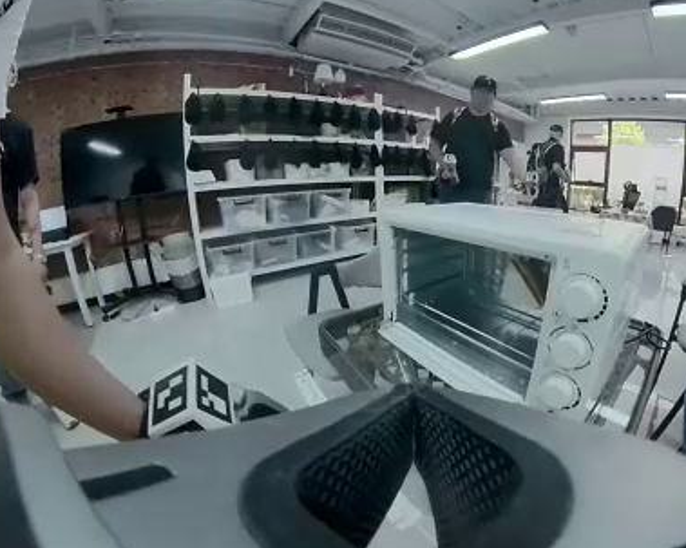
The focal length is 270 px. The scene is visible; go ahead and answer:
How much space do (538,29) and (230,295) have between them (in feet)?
13.095

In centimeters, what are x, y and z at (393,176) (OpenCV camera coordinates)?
(64.0, -130.6, 346.3)

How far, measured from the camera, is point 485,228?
327 mm

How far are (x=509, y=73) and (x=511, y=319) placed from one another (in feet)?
16.829

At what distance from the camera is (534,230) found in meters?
0.288

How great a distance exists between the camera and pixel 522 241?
273 mm

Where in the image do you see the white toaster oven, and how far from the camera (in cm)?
[509, 281], 47.1 cm

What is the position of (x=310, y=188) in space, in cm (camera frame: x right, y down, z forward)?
(-40.1, -98.1, 316.5)

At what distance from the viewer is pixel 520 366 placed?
370mm

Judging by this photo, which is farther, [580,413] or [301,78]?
[301,78]

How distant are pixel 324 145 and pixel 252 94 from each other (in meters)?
0.940

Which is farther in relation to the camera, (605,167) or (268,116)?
(605,167)

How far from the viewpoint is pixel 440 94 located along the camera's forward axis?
398.7 cm

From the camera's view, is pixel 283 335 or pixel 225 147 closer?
pixel 283 335

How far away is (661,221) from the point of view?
259.0cm

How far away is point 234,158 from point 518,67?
447.8cm

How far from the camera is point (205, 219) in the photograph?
9.558 ft

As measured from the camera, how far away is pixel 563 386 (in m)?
0.240
